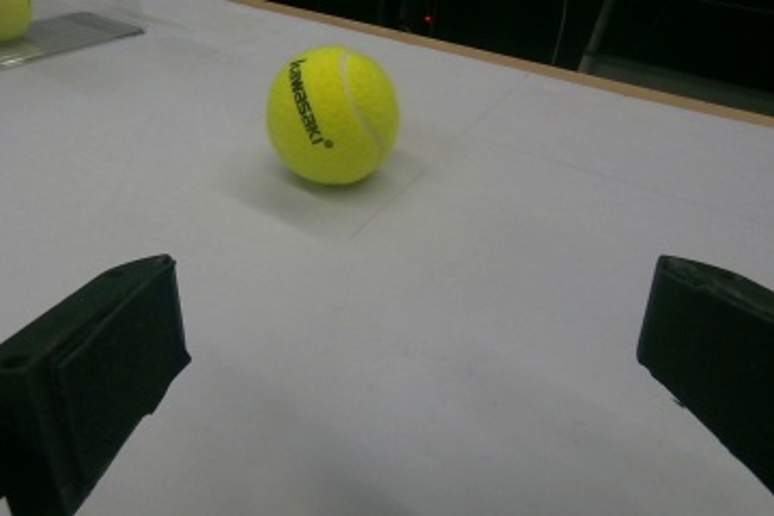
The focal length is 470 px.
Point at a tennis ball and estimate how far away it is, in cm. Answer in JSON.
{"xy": [332, 97], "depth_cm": 19.9}
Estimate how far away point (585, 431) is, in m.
0.147
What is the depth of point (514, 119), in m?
0.325
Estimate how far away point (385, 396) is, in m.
0.152
